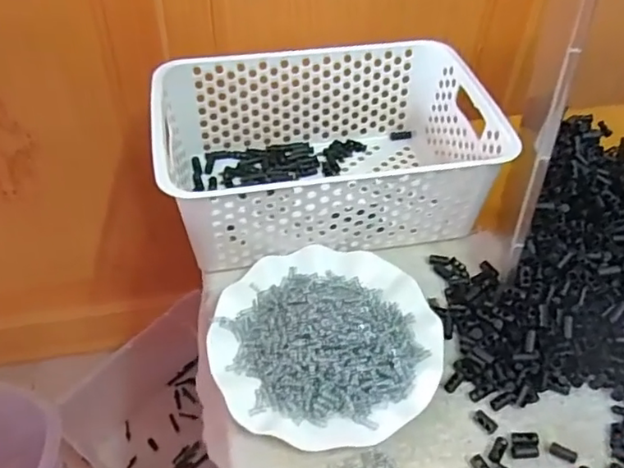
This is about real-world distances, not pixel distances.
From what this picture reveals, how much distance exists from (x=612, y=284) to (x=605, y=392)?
86mm

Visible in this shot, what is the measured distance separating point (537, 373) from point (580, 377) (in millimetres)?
36

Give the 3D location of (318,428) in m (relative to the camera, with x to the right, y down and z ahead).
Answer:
(0.004, 0.141, 0.424)

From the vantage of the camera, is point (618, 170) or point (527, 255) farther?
point (618, 170)

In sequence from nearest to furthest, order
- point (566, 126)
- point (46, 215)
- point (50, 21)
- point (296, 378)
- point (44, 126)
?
1. point (296, 378)
2. point (566, 126)
3. point (50, 21)
4. point (44, 126)
5. point (46, 215)

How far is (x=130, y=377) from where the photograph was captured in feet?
3.046

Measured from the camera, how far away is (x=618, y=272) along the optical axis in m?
0.472

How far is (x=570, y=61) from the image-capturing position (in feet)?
1.263

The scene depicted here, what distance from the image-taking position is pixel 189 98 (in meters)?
0.599

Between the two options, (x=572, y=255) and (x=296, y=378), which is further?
(x=572, y=255)

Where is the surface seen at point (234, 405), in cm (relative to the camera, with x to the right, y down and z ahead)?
(-5.7, 12.6, 42.6)

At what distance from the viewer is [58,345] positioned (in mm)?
1058

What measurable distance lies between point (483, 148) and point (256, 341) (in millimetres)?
279

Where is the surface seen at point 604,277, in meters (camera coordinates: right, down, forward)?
(0.238, 0.036, 0.472)

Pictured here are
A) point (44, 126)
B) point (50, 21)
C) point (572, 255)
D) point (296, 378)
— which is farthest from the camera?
point (44, 126)

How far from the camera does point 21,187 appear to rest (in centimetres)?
75.1

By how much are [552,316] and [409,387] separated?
0.134m

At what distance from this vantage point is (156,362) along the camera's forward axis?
93.9 cm

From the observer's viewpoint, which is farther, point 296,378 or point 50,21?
point 50,21

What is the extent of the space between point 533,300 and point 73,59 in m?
0.531

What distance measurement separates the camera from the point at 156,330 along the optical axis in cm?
93.8

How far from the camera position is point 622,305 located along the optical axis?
0.467m

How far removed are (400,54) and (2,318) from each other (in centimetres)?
77.7
